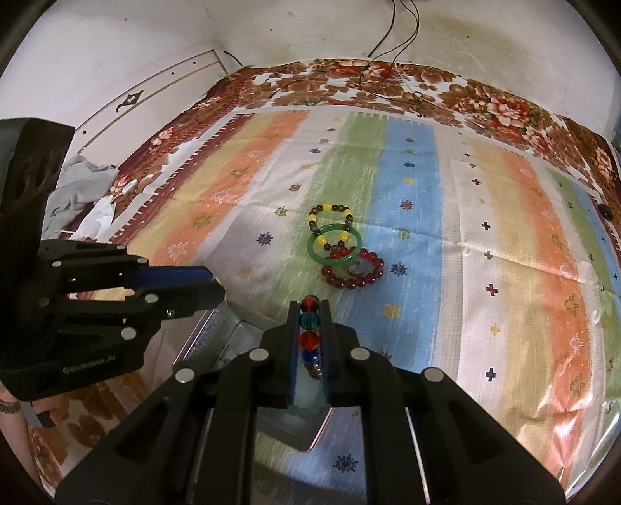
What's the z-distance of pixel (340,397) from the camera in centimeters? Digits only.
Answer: 6.7
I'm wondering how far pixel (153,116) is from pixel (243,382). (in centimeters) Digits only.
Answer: 108.2
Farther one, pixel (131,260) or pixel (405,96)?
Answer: pixel (405,96)
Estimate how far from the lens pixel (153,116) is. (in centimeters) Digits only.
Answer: 70.8
